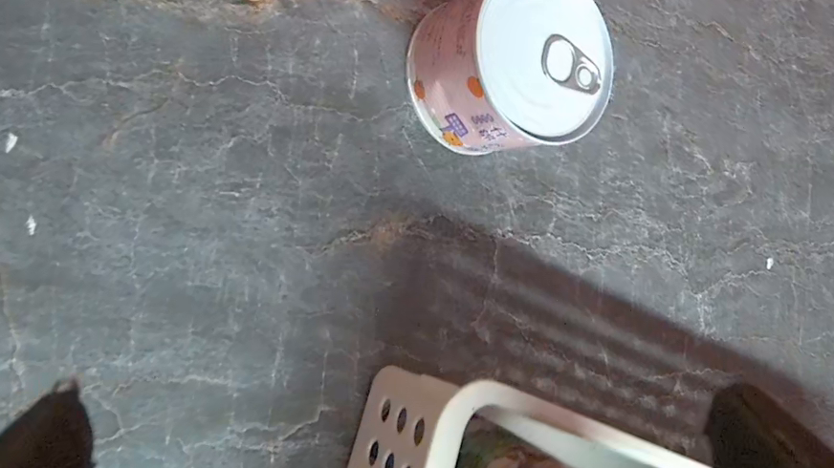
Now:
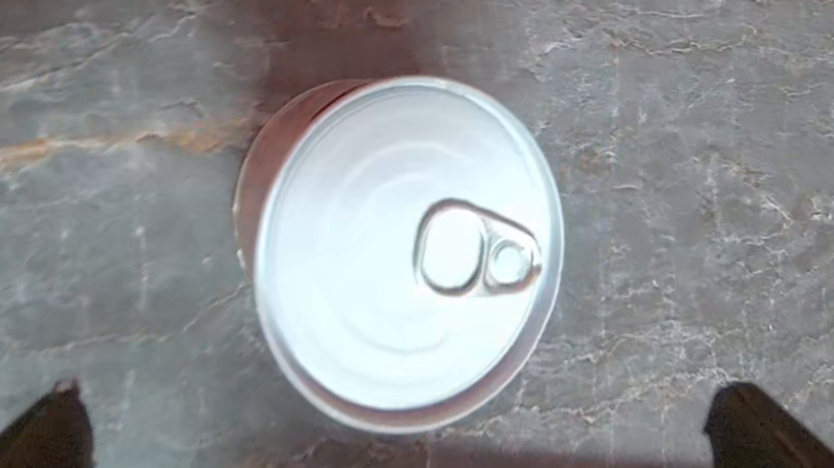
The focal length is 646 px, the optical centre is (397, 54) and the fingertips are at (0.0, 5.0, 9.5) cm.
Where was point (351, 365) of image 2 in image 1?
[513, 103]
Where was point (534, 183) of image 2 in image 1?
[599, 43]
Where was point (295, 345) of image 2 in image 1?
[487, 84]
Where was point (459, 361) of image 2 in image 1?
[559, 119]
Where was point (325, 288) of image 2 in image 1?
[503, 57]
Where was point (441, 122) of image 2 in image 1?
out of view
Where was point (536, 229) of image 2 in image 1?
[599, 66]
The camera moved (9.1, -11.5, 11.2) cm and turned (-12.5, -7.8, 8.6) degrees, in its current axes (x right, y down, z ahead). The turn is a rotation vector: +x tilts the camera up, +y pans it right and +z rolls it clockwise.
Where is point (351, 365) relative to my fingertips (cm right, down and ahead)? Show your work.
Match in image 1: (513, 103)
Lens distortion: small
Corrected for the turn = (513, 103) rotated by (12.5, 7.8, -8.6) degrees = (604, -65)
Disparity in y = -65 - 365 = -430 px
Pixels from centre = -65 - 54 = -119 px
Depth = (focal length * move down - pixels from centre * move ahead) / disparity = (646 * (-11.5) - (-119) * 11.2) / (-430) = (-7429 - (-1332.8)) / (-430) = -6096.2 / (-430) = 14.2 cm
Right of the camera ≈ -1.0 cm
Down from the camera ≈ 6.4 cm
From the fingertips = (right, down, depth) - fingertips = (-1.0, 6.4, 14.2) - (0.0, 5.0, 9.5) = (-1.0, 1.4, 4.7) cm
Between the fingers? no
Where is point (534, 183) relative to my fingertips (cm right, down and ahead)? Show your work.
Match in image 1: (599, 43)
Lens distortion: small
Corrected for the turn = (599, 43) rotated by (12.5, 7.8, -8.6) degrees = (694, -146)
Disparity in y = -146 - 183 = -329 px
Pixels from centre = -146 - 54 = -200 px
Depth = (focal length * move down - pixels from centre * move ahead) / disparity = (646 * (-11.5) - (-200) * 11.2) / (-329) = (-7429 - (-2240)) / (-329) = -5189 / (-329) = 15.8 cm
Right of the camera ≈ 3.3 cm
Down from the camera ≈ 3.0 cm
From the fingertips = (right, down, depth) - fingertips = (3.3, 3.0, 15.8) - (0.0, 5.0, 9.5) = (3.3, -2.0, 6.3) cm
Between the fingers? no
